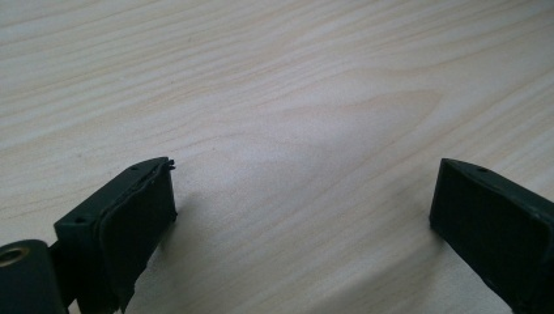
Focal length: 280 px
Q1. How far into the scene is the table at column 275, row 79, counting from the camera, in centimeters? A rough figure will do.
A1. 13 cm

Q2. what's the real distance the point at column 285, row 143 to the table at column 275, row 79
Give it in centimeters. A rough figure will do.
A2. 3 cm

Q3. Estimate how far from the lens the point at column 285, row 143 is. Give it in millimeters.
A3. 111 mm

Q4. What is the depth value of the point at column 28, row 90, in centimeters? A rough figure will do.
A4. 12 cm

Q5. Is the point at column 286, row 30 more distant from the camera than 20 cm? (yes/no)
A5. no

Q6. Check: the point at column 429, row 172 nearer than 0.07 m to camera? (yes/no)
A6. no

